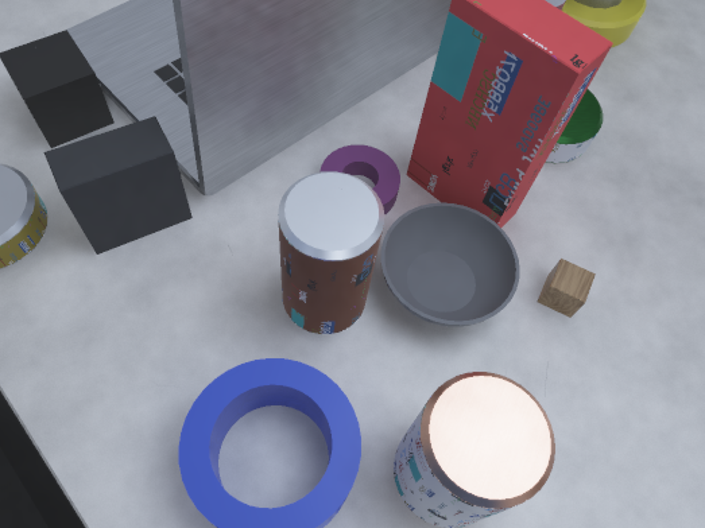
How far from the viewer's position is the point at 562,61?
1.161ft

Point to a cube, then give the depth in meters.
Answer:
[566, 288], 0.459 meters

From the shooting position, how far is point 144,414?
41.3 cm

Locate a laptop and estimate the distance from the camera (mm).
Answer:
(264, 51), 407 mm

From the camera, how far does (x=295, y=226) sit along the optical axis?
35.6 cm

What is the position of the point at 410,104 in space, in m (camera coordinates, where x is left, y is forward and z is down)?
(-0.056, 0.581, -0.155)

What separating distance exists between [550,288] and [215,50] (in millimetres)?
297

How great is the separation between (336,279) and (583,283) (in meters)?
0.210

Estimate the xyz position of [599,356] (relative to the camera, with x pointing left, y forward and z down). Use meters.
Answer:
(-0.194, 0.464, 0.073)

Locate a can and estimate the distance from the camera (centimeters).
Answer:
[473,450], 31.0 centimeters

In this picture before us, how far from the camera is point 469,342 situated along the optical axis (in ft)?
1.513

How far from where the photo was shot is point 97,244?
1.514 ft

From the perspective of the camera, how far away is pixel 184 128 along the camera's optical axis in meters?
0.528

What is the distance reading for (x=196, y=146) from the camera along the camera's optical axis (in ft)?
1.450

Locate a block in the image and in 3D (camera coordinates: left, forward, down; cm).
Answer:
[58, 88], at (23.7, 48.0, -14.1)

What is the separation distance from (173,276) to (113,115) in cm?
18.1

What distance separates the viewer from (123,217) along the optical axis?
0.451 m

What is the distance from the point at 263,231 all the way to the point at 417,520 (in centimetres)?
25.4
